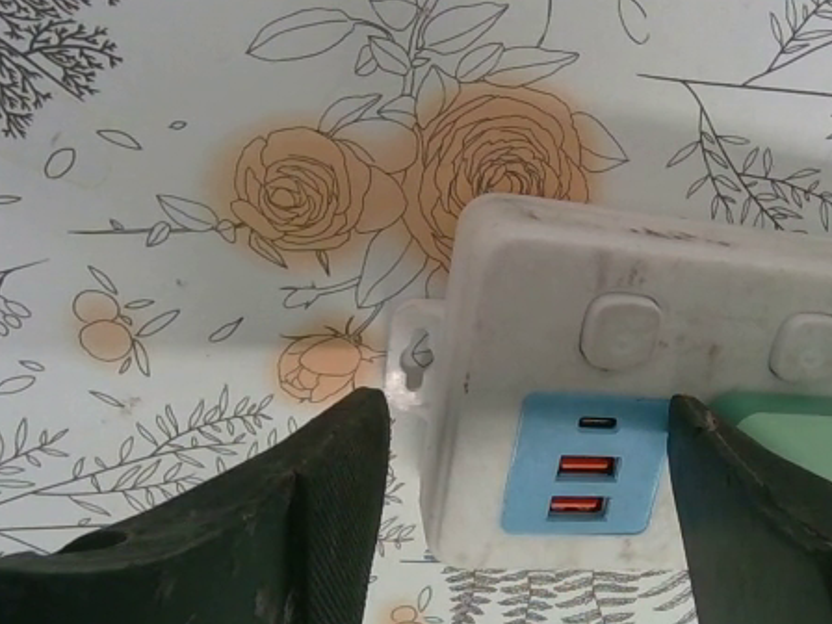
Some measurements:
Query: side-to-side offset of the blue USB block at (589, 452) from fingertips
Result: right: 0.014 m
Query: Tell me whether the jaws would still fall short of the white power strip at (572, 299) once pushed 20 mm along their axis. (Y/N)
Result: N
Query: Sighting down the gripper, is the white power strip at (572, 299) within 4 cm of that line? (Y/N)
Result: Y
